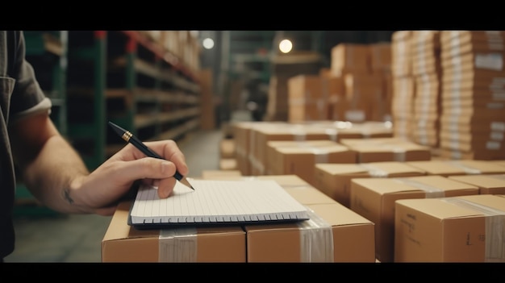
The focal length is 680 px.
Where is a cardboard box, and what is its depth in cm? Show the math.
Location: (171, 243)
Endpoints: (103, 239), (245, 247)
Size in pixels = sqrt((245 - 103)^2 + (247 - 239)^2) = 142 px
Actual size: about 14.8 cm
Depth = focal length * actual size / size in pixels = 680 * 14.8 / 142 = 70.9 cm
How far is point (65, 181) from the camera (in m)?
0.951
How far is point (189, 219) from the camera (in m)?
0.720
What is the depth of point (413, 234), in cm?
83.4
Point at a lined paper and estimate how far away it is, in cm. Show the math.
Location: (217, 203)
Endpoints: (131, 208), (304, 206)
Size in pixels = sqrt((304 - 131)^2 + (208 - 206)^2) = 173 px
Actual size: about 19.7 cm
Depth = focal length * actual size / size in pixels = 680 * 19.7 / 173 = 77.4 cm
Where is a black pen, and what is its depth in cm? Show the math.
Location: (144, 149)
Endpoints: (109, 121), (194, 188)
Size in pixels = sqrt((194 - 109)^2 + (188 - 121)^2) = 108 px
Actual size: about 13.5 cm
Depth = focal length * actual size / size in pixels = 680 * 13.5 / 108 = 85.0 cm
